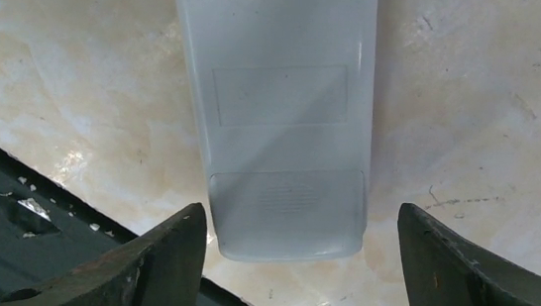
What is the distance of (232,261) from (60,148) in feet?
0.25

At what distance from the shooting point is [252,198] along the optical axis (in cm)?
14.2

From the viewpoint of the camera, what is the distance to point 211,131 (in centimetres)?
13.1

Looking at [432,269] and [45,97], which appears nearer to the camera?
[432,269]

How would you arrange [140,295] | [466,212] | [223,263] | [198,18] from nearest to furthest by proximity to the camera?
[140,295], [198,18], [466,212], [223,263]

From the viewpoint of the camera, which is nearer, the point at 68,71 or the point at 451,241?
the point at 451,241

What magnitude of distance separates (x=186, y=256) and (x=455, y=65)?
101 millimetres

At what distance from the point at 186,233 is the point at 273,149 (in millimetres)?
35

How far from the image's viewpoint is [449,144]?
0.15 metres

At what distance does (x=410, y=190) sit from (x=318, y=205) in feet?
0.13

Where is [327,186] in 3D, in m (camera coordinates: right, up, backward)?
(0.019, -0.011, -0.139)

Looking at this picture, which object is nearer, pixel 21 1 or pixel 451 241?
pixel 451 241

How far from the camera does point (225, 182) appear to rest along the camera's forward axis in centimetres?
13.9

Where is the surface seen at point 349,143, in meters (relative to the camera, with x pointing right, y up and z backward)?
(0.024, 0.003, -0.130)

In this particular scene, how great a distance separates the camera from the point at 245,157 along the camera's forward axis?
0.441 ft

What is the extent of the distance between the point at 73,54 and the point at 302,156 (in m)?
0.08

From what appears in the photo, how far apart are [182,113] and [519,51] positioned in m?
0.11

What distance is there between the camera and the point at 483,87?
13.6cm

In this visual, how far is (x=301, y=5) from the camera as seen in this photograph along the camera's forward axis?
112 millimetres

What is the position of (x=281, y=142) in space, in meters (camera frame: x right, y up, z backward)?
(0.004, 0.003, -0.131)

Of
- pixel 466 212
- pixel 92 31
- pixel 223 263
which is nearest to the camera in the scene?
pixel 92 31

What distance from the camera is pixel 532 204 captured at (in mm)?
156

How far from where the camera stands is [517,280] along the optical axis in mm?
78
